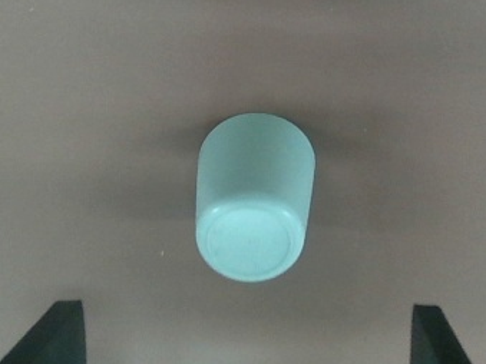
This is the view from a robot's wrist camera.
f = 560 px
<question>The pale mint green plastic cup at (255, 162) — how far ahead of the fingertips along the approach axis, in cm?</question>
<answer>Close to 14.3 centimeters.</answer>
